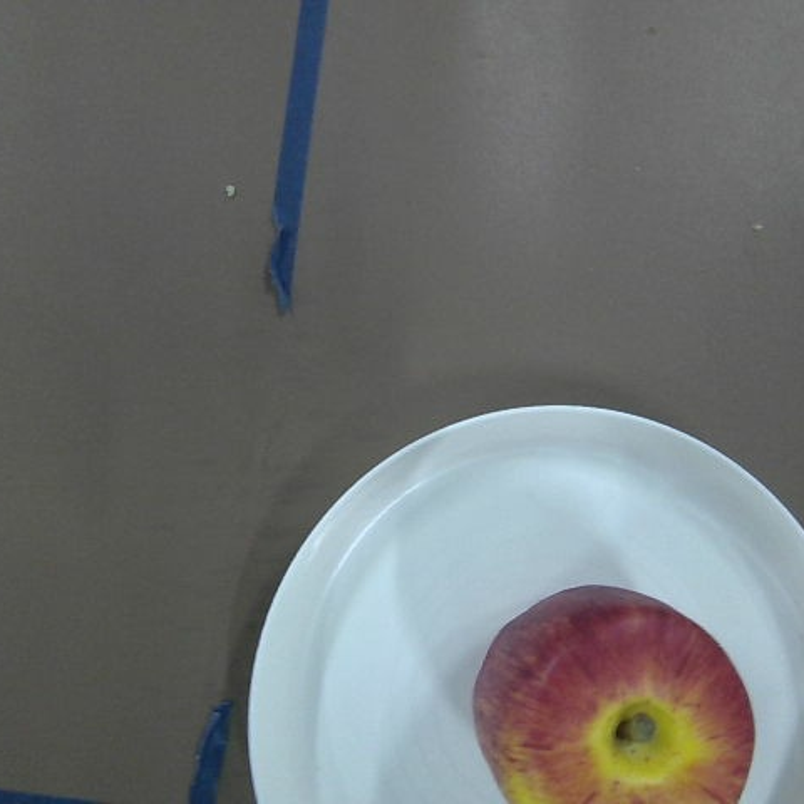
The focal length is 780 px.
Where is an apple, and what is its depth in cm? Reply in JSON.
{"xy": [608, 702], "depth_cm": 19.7}
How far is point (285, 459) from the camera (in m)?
0.260
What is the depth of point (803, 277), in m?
0.265
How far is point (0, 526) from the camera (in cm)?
25.8
